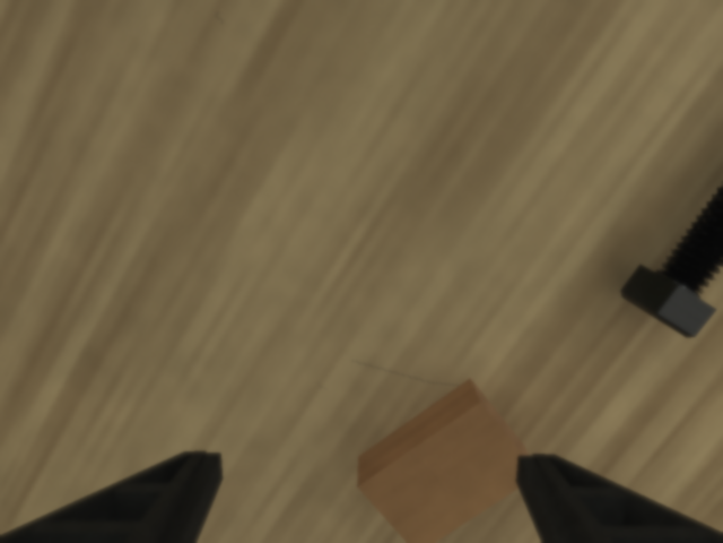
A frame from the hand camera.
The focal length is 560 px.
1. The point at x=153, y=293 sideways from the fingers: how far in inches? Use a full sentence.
The horizontal offset in the image from the tool tip to the point at x=153, y=293 is 1.5in to the left.
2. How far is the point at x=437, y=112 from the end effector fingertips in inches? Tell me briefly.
Measured from the fingertips, the point at x=437, y=112 is 2.3in away.
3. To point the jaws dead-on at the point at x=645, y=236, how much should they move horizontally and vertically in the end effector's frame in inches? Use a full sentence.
Aligning the claw with the point at x=645, y=236 in the gripper's own frame takes 1.8in to the right and 1.3in up.
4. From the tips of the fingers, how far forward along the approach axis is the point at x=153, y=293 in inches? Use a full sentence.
The remaining forward travel before the fingers are even with the point at x=153, y=293 is 0.6in.
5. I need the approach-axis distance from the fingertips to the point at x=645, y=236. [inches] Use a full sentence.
The point at x=645, y=236 lies ahead of the gripper tips, along the gripper axis, by 0.6in.
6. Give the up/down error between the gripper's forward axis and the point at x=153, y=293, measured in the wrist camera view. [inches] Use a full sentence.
From the hand camera's perspective, the point at x=153, y=293 is offset from the gripper centerline by 0.9in up.
